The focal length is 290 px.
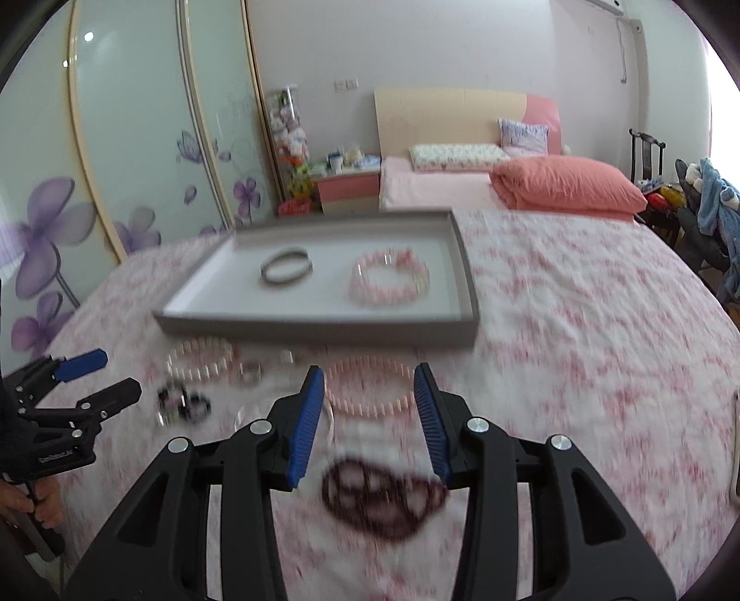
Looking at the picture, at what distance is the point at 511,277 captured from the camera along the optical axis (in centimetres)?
27.4

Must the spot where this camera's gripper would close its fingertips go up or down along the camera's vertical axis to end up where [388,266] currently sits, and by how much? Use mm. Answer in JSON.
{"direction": "up", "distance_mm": 73}

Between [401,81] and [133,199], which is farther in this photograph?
[401,81]

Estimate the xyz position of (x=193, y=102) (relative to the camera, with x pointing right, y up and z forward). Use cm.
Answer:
(-96.1, 107.8, 104.5)

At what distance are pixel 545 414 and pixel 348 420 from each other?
0.135 meters

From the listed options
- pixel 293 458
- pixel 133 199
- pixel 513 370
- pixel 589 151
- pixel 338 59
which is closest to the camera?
pixel 293 458

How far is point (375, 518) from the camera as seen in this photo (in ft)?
0.403

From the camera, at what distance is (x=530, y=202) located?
972 mm

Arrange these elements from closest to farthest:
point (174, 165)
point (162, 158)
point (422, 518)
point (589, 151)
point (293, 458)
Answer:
point (293, 458) → point (422, 518) → point (162, 158) → point (174, 165) → point (589, 151)

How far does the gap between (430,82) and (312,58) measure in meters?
0.912

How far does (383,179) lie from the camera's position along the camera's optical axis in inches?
65.73

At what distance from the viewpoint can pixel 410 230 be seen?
361 mm

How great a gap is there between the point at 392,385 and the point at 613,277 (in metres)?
0.297

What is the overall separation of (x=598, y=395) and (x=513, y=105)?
7.580ft

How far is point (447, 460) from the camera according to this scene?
0.067 meters

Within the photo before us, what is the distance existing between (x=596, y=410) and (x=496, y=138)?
224.3cm

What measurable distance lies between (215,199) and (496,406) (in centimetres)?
171.6

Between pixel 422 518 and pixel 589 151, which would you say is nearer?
pixel 422 518

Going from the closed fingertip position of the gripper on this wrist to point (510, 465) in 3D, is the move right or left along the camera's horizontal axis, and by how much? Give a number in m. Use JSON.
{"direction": "right", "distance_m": 0.035}

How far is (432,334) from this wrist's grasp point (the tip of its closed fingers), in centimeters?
8.6

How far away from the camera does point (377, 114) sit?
1786mm

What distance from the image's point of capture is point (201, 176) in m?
1.265

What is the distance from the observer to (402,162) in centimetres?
186.6

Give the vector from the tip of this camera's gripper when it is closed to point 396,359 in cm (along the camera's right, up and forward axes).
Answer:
(1.9, -0.9, 8.3)

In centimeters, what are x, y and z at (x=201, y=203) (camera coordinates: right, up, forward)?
(-91.1, 52.6, 129.5)

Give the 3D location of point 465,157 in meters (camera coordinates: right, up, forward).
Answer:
(0.603, 0.896, 1.565)
